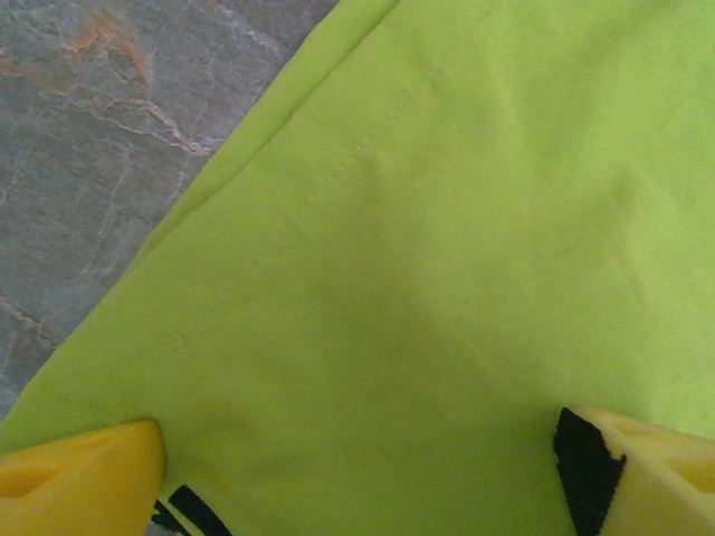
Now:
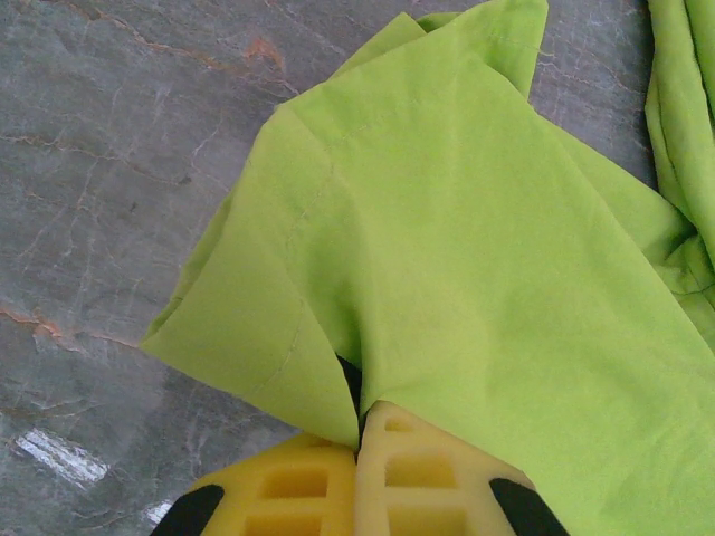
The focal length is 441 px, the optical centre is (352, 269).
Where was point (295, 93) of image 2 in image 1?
[171, 126]
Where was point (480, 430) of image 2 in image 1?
out of view
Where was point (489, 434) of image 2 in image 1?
out of view
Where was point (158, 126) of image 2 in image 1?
out of view
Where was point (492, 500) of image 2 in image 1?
on the gripper
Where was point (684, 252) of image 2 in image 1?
out of view
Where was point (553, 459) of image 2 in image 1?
out of view
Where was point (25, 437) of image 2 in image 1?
out of view
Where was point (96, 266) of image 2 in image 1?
out of view
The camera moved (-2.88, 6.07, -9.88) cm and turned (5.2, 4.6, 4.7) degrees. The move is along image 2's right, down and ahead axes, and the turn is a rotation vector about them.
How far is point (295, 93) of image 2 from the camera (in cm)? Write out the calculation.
Same point in image 1: (171, 126)
Lens distortion: small
Corrected for the turn = (171, 126) rotated by (-5.2, -4.6, -4.7) degrees = (123, 181)
Parallax in x = 123 − 295 = -172 px
Pixels from centre = 123 − 352 = -229 px
Depth = (focal length × move right − pixels from centre × move ahead) ÷ parallax = (441 × (-2.88) − (-229) × (-9.88)) ÷ (-172) = (-1270.08 − 2262.52) ÷ (-172) = -3532.6 ÷ (-172) = 20.5 cm
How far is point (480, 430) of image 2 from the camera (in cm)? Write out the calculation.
Same point in image 1: out of view, so can't triangulate
Depth ≈ 19.0 cm
